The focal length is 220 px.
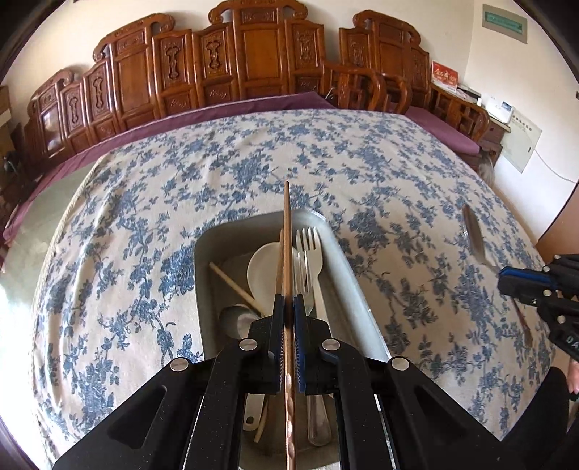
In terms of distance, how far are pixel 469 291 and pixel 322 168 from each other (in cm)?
29.4

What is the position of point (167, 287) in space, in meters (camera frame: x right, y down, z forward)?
(-0.134, 0.045, 0.217)

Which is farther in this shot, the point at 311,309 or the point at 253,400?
the point at 311,309

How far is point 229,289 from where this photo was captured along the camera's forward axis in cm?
20.8

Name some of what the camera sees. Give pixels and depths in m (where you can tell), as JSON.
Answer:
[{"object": "brown wooden chopstick", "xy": [287, 235]}, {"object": "white spoon", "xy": [264, 271], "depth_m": 0.200}, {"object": "metal utensil box", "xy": [347, 268], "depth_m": 0.174}, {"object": "white fork", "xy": [310, 250], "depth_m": 0.215}]

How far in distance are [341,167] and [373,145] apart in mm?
144

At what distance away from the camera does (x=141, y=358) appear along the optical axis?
16.6cm

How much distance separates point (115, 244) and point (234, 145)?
285 millimetres

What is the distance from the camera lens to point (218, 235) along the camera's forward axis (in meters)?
0.20

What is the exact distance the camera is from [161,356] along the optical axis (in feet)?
0.56

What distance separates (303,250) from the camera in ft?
0.71

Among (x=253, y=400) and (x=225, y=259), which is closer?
(x=253, y=400)

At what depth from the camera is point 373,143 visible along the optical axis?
0.43 metres

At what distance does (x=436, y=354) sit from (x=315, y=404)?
133 millimetres

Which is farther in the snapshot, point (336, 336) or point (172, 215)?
point (172, 215)

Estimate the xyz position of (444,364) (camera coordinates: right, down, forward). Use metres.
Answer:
(0.161, 0.122, 0.163)

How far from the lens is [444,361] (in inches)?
6.53

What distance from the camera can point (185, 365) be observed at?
0.07 m
